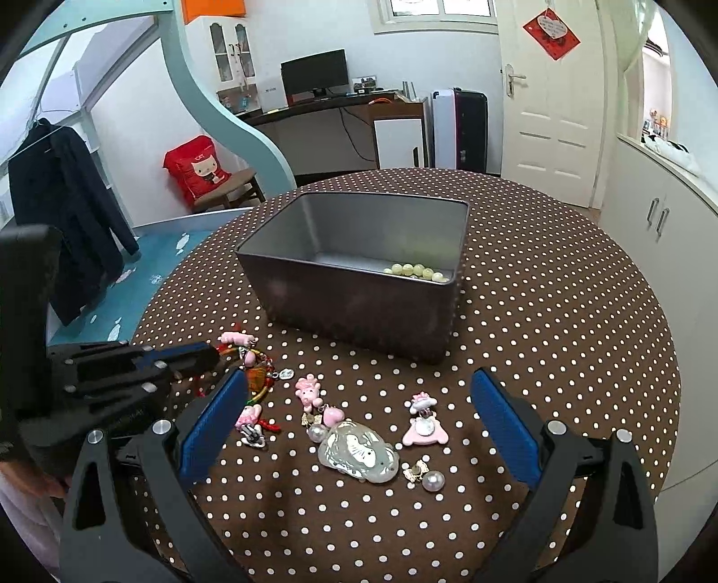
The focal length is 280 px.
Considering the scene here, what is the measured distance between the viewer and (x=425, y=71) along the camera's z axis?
1.446m

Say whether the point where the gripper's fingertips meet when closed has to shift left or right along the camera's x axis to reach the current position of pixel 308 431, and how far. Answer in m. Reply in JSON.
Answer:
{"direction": "left", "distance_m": 0.029}

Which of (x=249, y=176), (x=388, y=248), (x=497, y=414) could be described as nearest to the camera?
(x=497, y=414)

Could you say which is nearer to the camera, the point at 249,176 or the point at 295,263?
the point at 295,263

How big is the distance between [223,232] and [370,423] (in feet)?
1.100

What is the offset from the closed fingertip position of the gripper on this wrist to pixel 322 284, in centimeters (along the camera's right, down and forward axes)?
(-2.2, -4.1, 2.7)

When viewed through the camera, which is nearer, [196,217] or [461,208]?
[461,208]

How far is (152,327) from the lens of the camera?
233mm

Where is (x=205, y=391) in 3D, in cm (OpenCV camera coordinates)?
(-11.3, 7.3, 17.3)

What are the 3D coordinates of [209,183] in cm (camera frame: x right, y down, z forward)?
(-97.1, -71.0, 151.4)

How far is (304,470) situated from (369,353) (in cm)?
8.8

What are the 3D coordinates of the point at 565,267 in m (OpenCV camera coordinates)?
(0.197, -0.023, 0.210)

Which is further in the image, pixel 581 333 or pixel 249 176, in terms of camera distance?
pixel 249 176

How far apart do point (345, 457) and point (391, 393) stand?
4.9cm

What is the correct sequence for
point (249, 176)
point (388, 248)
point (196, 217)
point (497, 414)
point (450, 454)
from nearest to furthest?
point (497, 414)
point (450, 454)
point (388, 248)
point (196, 217)
point (249, 176)

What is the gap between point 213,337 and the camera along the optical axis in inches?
8.32

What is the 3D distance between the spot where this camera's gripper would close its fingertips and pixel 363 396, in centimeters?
4.0

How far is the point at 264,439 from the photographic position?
0.471 ft

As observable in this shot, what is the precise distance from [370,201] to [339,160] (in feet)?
7.289

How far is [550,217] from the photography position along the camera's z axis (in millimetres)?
276

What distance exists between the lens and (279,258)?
0.515ft

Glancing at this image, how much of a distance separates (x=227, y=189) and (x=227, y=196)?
0.043 meters

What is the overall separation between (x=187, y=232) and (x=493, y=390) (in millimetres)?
1299

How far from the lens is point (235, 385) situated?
9.8 centimetres

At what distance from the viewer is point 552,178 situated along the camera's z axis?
1595mm

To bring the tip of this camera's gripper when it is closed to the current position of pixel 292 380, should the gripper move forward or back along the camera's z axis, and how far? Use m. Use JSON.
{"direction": "forward", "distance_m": 0.045}

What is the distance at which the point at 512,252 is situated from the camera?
23.7 centimetres
